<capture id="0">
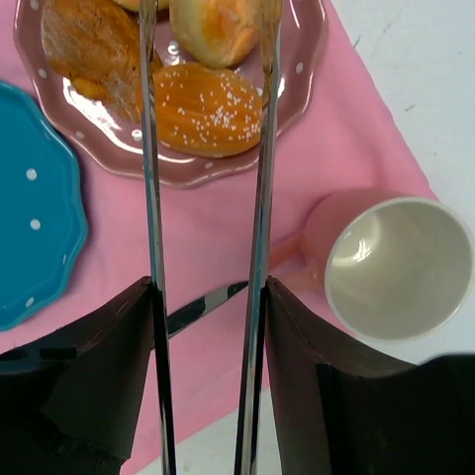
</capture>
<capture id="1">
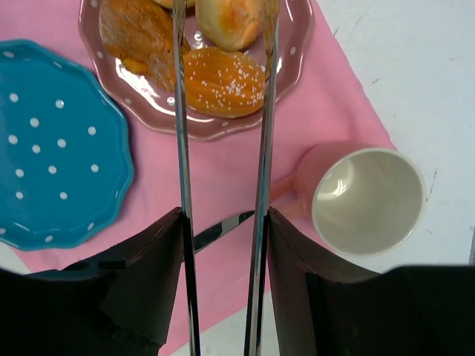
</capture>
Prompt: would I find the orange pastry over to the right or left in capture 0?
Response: Left.

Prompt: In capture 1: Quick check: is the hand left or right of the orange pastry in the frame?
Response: Right.

